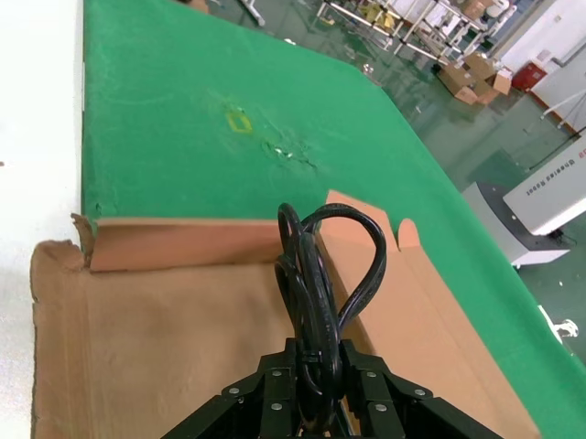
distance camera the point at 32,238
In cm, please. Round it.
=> The point at 32,238 appears at a camera distance of 26 cm.
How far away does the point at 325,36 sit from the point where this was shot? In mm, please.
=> From the viewpoint of this photo, the point at 325,36 is 3570 mm away.
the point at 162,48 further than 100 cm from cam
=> no
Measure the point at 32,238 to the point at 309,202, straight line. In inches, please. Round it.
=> Between the point at 32,238 and the point at 309,202, the distance is 11 in.
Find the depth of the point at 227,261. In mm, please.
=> The point at 227,261 lies at roughly 311 mm from the camera.
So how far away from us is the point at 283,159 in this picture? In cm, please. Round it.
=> In this image, the depth of the point at 283,159 is roughly 46 cm.
